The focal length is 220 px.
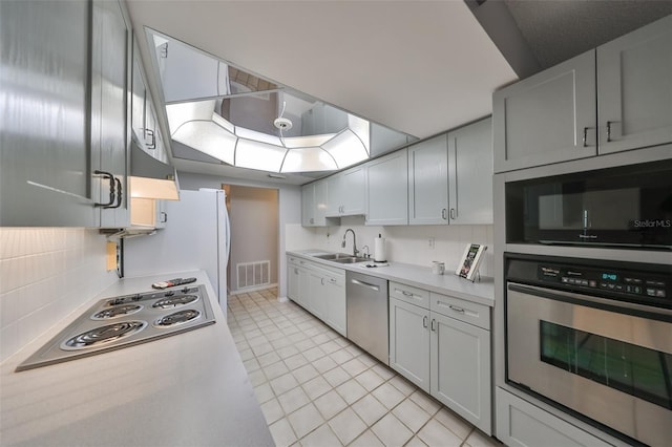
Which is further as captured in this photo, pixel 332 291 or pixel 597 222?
pixel 332 291

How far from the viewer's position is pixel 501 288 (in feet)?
4.29

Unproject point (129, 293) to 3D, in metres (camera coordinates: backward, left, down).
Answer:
(-1.63, 1.51, 0.51)

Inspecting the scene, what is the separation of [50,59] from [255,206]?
436cm

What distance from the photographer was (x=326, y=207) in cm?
354

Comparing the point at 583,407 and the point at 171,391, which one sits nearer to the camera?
the point at 171,391

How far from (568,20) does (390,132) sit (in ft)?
4.44

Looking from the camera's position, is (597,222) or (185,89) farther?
(185,89)

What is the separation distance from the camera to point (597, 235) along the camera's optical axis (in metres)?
1.03

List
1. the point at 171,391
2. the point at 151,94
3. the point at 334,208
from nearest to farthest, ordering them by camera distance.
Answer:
the point at 171,391, the point at 151,94, the point at 334,208

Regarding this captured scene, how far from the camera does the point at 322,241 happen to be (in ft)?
13.5

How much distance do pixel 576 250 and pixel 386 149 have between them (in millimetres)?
1742

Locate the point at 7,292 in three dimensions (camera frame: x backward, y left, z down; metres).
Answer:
(-0.80, 1.18, 0.25)

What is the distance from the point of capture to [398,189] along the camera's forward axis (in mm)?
2371

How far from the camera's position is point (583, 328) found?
1.04 m

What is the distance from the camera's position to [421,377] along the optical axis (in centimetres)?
175

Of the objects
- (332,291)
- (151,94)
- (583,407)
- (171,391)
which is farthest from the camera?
(332,291)

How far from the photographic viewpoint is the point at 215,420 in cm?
58

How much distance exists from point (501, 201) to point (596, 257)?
0.47 m

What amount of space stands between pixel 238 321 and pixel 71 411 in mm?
2751

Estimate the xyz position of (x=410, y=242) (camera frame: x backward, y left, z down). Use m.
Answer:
(-2.64, -0.87, 0.23)

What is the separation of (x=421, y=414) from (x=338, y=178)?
2670mm

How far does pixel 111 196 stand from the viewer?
0.71 meters
